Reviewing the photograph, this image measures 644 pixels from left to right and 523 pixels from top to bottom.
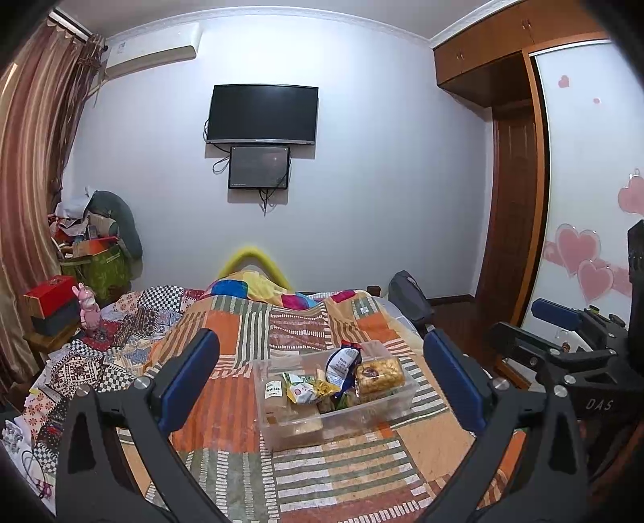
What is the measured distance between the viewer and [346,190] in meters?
1.693

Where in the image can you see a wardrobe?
(583,241)

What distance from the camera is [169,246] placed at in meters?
1.516

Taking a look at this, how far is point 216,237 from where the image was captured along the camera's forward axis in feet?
5.201

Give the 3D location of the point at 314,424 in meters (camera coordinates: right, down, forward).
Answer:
(-0.012, 0.230, 0.290)

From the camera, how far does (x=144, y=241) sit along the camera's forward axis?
1.455 metres

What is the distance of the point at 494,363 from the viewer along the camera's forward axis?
1247 millimetres

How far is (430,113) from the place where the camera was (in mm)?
1652

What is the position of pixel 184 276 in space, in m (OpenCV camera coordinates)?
(-1.008, 0.120, 1.595)

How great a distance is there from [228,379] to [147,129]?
1.789 metres

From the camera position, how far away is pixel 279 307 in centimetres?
86.1

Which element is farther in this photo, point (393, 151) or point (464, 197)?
point (464, 197)

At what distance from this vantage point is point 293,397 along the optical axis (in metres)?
0.309

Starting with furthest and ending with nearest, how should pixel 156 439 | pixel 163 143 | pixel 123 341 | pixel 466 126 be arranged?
pixel 466 126
pixel 163 143
pixel 123 341
pixel 156 439

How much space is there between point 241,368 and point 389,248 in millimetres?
1578

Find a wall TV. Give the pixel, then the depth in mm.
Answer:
(262, 114), 1367 mm

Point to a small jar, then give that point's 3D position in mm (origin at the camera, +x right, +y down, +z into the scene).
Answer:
[273, 392], at (-69, 188, 310)

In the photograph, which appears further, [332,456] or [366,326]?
[366,326]

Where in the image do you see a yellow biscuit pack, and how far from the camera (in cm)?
(379, 374), 34.9 cm

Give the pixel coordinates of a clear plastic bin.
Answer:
(362,419)

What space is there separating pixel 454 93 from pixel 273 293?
7.413 ft

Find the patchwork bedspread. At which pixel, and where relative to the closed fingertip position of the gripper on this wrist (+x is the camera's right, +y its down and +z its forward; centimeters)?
(250,342), offset (-21.1, 20.5, 53.8)

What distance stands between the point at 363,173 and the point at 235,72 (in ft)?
3.982
